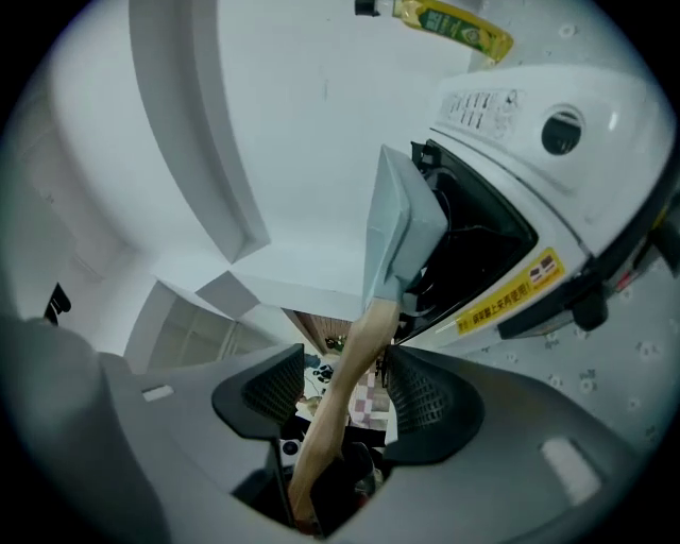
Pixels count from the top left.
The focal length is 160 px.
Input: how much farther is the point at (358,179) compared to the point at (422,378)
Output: Along the optical axis, the point at (358,179) is offset behind the point at (422,378) by 372 millimeters.
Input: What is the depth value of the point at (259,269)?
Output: The point at (259,269) is at a depth of 636 millimeters.
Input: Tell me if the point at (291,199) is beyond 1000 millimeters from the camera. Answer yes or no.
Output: no
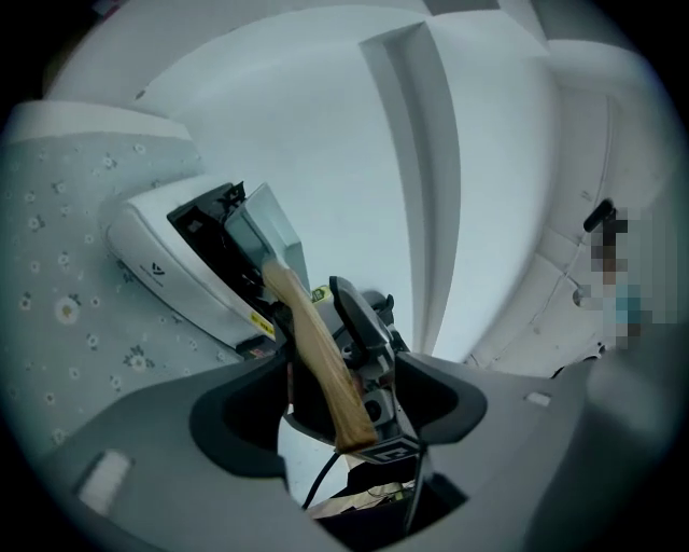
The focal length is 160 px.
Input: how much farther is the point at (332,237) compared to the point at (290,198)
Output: Along the optical axis, the point at (332,237) is offset behind the point at (290,198) by 122 millimeters.
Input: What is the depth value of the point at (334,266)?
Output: The point at (334,266) is at a depth of 682 millimeters.
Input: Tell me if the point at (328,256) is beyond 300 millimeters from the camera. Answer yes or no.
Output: yes
